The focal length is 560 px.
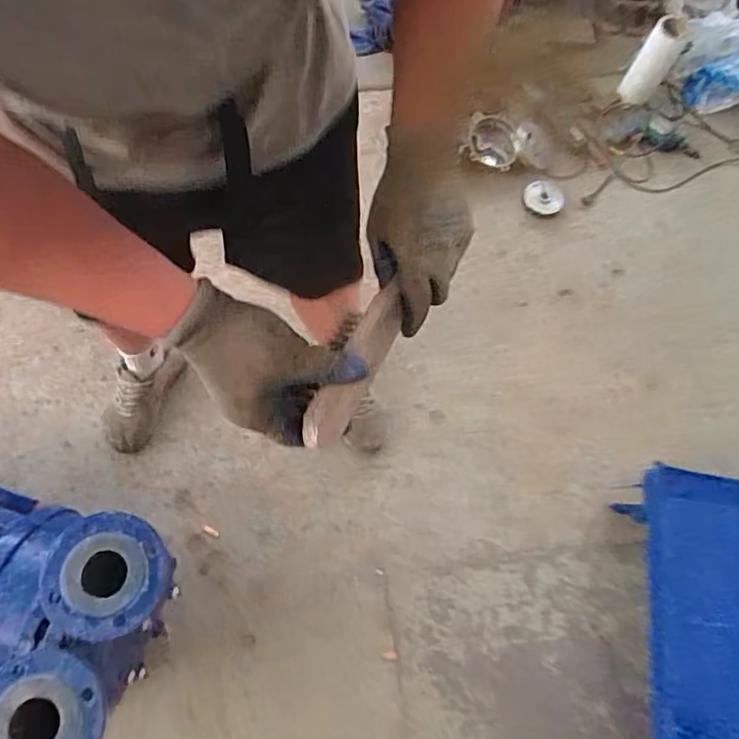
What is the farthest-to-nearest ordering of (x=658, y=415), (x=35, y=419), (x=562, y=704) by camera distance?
(x=658, y=415)
(x=35, y=419)
(x=562, y=704)

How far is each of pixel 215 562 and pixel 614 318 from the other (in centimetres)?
116.2

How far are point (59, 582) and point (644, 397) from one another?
1.340 m

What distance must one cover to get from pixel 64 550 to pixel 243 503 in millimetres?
466

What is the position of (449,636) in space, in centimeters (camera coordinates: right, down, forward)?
(16.7, 55.6, 117.6)

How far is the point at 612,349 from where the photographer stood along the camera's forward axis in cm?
145.6

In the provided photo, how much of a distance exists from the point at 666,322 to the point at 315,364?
4.621 ft

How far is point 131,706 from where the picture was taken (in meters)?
1.123

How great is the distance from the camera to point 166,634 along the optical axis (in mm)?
1130

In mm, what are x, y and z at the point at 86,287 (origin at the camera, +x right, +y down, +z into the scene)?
(-195, -56, 380)

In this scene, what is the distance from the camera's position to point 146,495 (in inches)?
49.41

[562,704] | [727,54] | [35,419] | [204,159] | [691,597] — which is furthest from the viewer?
[727,54]

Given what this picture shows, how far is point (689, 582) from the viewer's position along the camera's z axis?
106.5cm

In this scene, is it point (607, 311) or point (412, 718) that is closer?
point (412, 718)

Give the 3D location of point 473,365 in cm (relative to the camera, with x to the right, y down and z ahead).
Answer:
(26.0, -0.9, 140.4)

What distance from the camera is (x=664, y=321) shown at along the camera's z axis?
5.063 ft

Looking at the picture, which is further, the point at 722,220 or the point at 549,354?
the point at 722,220

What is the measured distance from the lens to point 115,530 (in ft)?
2.756

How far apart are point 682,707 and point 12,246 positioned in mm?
1215

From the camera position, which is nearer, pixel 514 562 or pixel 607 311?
pixel 514 562

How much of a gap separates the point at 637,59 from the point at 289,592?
1.863m

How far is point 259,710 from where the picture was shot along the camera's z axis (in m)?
1.113

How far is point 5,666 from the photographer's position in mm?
780
